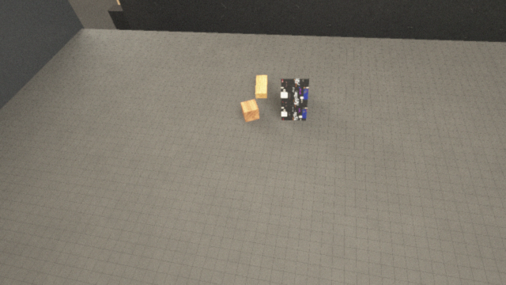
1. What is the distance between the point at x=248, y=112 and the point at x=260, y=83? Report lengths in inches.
4.5
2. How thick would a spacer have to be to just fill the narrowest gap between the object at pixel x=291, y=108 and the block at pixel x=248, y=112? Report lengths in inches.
2.0
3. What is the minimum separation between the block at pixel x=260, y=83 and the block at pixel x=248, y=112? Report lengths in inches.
1.4
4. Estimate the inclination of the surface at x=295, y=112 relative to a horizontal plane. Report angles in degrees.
90
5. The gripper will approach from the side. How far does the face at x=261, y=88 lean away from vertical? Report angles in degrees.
90
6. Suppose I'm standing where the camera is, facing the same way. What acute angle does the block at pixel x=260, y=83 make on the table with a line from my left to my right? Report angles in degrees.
87
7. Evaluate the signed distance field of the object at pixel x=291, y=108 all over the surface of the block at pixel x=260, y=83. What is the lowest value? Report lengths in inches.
1.5
